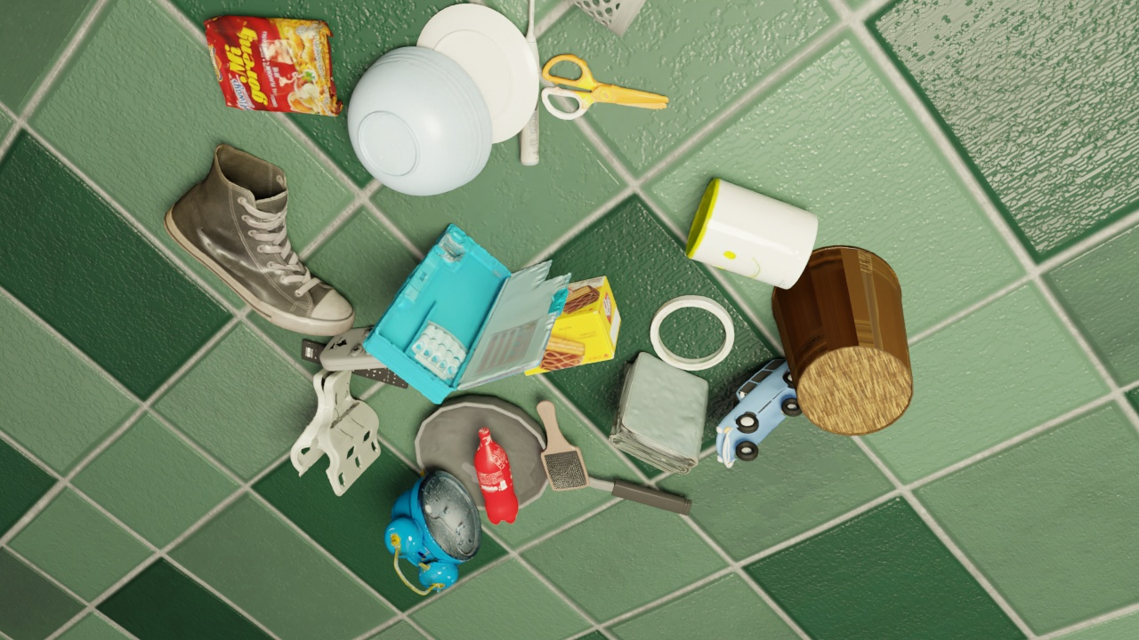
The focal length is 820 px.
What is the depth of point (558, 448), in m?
0.98
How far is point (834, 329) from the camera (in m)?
0.74
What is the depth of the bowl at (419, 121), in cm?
80.3
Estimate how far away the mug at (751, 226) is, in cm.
80.7
